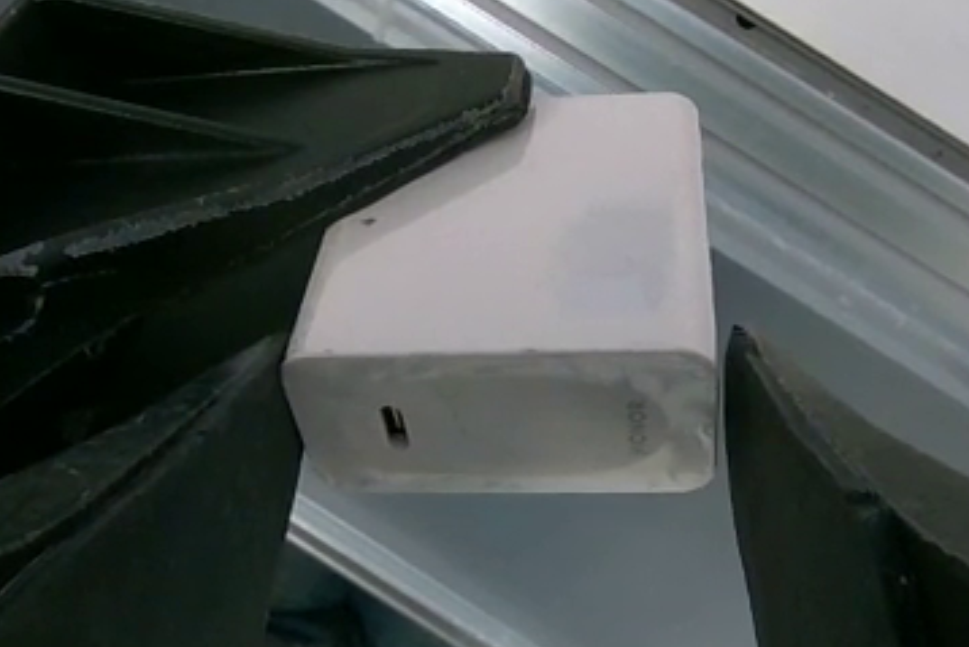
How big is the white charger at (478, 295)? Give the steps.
True span ≈ 5.3 cm
Edge pixels: (308, 299), (714, 291)
Span in pixels = √((714 - 308)² + (299 - 291)²) = 406 px
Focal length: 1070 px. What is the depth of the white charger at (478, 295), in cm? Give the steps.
Depth = focal length · true span / span in pixels = 1070 · 5.3 / 406 = 14.0 cm
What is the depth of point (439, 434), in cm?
13.9
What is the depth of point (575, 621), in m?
0.697
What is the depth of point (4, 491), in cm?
9.0
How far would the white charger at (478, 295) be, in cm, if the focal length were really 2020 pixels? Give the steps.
Depth = focal length · true span / span in pixels = 2020 · 5.3 / 406 = 26.4 cm
